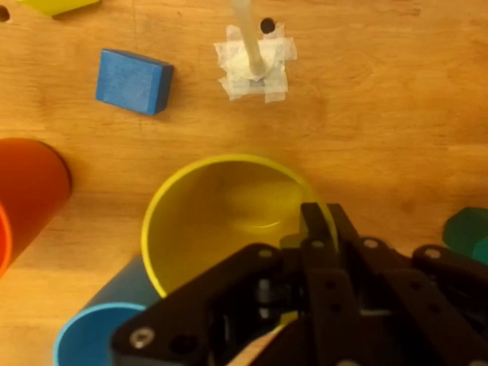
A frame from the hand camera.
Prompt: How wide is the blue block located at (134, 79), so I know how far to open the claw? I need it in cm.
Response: 4.0 centimetres.

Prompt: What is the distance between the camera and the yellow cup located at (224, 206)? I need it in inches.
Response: 9.3 inches.

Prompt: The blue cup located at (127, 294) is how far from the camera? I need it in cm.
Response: 20.8 centimetres.

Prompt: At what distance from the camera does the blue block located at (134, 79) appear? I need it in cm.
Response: 20.8 centimetres.

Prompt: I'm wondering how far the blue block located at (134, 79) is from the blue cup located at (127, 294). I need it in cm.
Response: 12.0 centimetres.

